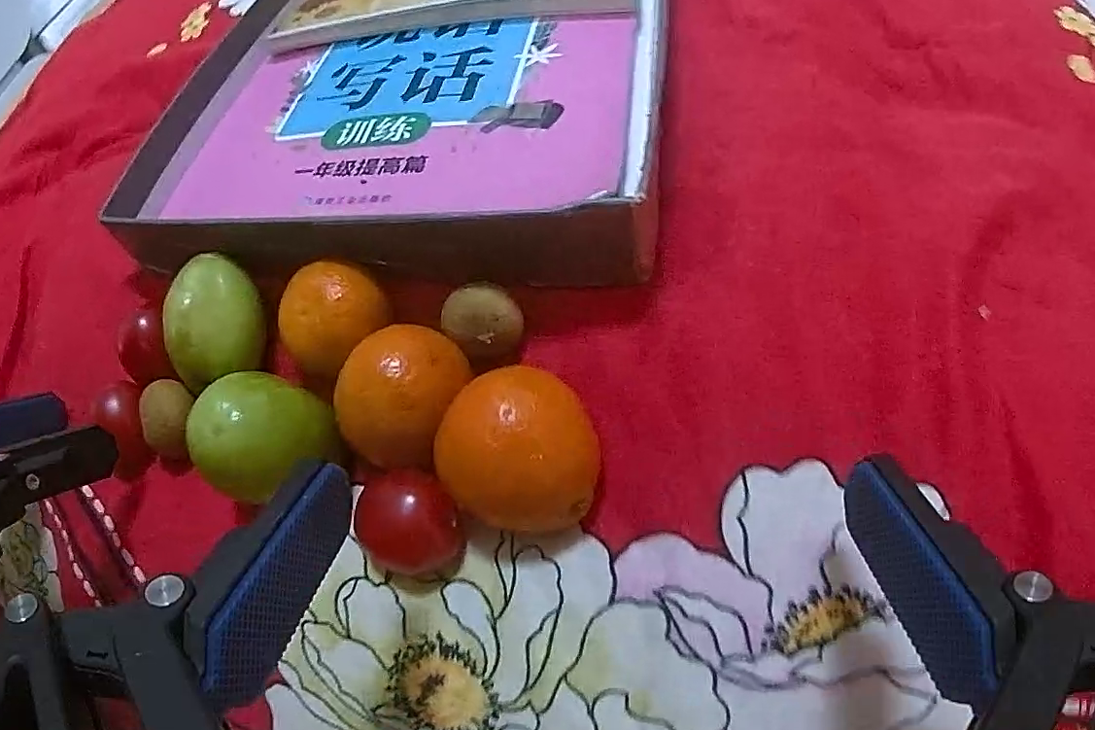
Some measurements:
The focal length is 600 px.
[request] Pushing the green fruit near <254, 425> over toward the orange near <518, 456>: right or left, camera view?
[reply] right
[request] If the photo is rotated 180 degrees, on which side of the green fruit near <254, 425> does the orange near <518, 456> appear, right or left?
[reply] left
